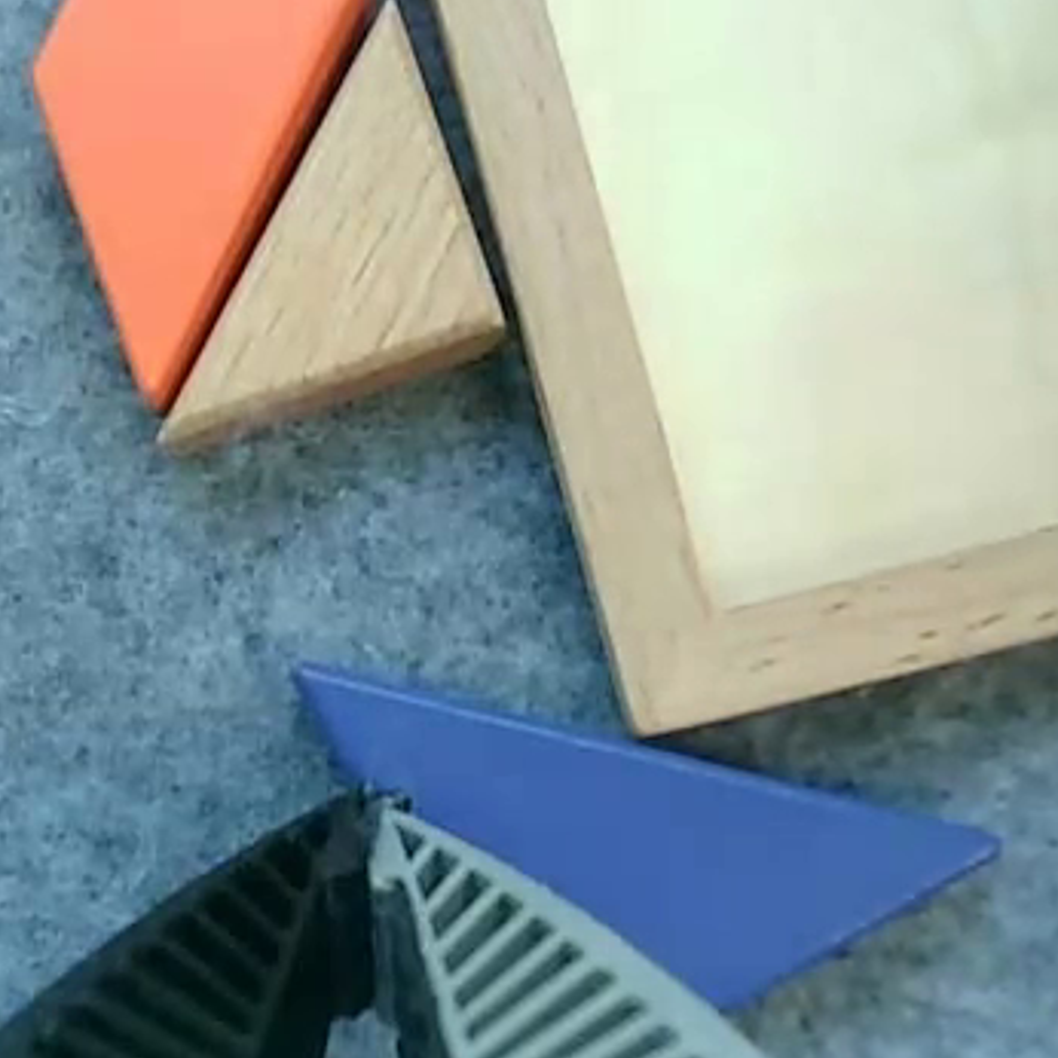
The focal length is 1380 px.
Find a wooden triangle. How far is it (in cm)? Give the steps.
Position in the image: (359, 295)
Edges: (270, 219), (496, 340)
Size in pixels = √((496 − 270)² + (340 − 219)²) = 256 px
Actual size ≈ 2.4 cm
Depth = focal length × actual size ÷ size in pixels = 1380 × 2.4 ÷ 256 = 12.9 cm
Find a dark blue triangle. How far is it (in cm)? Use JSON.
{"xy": [735, 876], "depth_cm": 12.0}
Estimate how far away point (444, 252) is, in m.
0.13
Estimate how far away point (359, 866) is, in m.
0.11
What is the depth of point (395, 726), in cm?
12.3
